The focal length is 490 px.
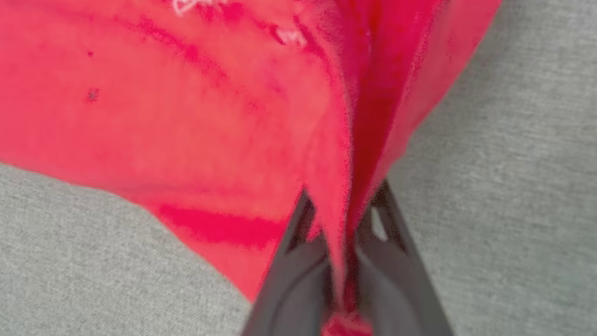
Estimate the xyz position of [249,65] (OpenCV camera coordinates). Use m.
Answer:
(-0.015, -0.033, 0.154)

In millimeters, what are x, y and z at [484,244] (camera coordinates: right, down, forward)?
(54, 22, 138)

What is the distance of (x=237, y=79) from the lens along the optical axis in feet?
0.515

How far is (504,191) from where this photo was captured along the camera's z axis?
136mm

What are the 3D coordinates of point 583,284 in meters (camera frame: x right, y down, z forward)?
(0.079, 0.033, 0.129)

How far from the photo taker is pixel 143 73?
0.169 m

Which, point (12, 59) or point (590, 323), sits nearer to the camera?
point (590, 323)

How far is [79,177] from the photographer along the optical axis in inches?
7.31

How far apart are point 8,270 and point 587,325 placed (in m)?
0.217

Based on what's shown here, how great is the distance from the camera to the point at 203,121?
0.525 ft

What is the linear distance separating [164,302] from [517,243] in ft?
0.406

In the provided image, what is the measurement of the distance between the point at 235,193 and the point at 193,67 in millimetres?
45

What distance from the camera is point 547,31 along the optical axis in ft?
0.428

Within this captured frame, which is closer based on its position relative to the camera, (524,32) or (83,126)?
(524,32)

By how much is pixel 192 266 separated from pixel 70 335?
6.5cm

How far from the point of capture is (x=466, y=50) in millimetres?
135

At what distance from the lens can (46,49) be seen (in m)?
0.184

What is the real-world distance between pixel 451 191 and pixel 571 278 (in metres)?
0.041

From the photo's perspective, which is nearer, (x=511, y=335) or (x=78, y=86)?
(x=511, y=335)

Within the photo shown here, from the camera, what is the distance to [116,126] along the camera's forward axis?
0.567ft

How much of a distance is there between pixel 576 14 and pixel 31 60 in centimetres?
18.7
